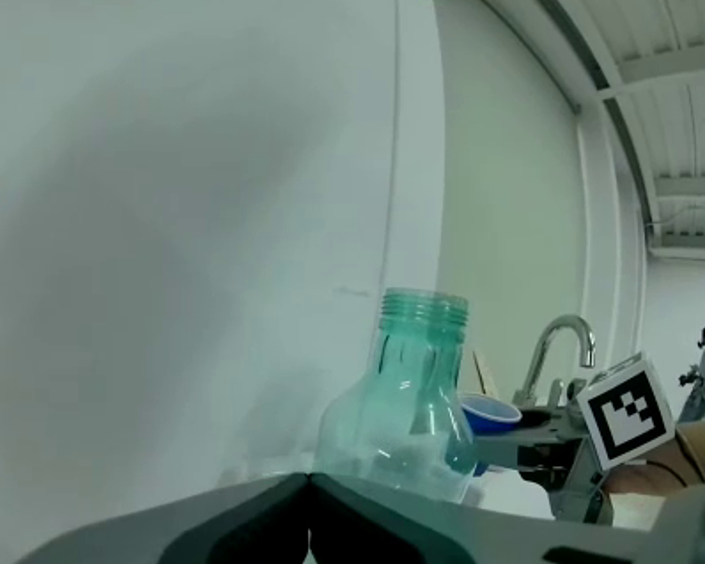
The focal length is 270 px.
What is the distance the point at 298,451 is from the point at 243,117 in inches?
14.61

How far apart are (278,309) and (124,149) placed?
21.8 cm

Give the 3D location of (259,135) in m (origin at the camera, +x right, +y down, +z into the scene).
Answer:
(-0.090, -0.156, 0.261)

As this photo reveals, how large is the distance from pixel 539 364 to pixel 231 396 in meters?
0.524

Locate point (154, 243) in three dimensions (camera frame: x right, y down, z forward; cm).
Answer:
(-17.3, -4.2, 20.3)

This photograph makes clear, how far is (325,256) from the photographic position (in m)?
0.291

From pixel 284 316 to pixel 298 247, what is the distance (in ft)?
0.240

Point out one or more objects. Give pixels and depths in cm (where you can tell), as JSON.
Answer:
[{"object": "cup", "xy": [488, 412]}, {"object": "bottle", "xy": [420, 405], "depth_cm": 17.6}]

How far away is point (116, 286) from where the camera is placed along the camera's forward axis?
0.597ft

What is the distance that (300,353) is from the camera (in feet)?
0.885

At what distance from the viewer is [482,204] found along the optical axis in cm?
69.3

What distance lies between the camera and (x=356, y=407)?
19.0 cm

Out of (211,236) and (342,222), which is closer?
(211,236)

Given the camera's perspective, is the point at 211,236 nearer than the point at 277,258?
Yes

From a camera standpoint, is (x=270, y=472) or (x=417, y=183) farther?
(x=417, y=183)

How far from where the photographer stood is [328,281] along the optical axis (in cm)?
29.2

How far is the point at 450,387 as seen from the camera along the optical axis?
180mm

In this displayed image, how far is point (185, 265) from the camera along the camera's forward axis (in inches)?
8.52
